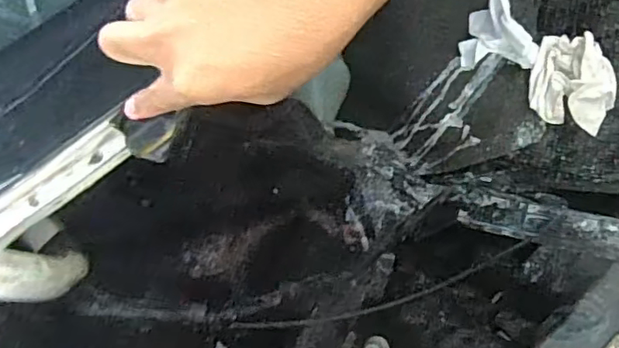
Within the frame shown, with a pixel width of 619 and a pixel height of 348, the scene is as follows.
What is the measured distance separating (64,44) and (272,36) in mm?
165

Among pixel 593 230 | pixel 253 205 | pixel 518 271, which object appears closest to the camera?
pixel 593 230

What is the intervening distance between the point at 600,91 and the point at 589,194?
14.3cm

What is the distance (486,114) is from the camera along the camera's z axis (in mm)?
842

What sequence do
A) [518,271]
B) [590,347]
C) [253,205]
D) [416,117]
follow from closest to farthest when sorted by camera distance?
1. [590,347]
2. [253,205]
3. [518,271]
4. [416,117]

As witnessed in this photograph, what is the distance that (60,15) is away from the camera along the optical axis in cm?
39.4

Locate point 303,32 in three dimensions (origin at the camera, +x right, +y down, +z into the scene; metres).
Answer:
(-0.001, -0.069, 0.288)

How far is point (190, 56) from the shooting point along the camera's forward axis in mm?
302

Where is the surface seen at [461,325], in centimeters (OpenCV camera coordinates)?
(19.8, 19.6, 74.8)

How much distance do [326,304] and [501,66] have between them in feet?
1.44

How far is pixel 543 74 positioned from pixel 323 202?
0.36 m

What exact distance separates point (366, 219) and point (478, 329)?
215 mm

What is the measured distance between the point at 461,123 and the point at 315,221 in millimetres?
290

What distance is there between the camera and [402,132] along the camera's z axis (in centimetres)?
93.5

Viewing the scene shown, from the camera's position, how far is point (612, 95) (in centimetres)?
73.4

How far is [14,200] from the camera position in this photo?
40.3 cm

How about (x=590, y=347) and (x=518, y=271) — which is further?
(x=518, y=271)

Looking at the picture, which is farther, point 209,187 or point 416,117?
point 416,117

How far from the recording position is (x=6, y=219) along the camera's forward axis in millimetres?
404

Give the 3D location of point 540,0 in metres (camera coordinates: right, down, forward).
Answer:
(0.352, -0.265, 0.826)

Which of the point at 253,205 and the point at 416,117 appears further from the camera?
the point at 416,117

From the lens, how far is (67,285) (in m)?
0.41

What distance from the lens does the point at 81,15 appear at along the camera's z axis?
0.39 m
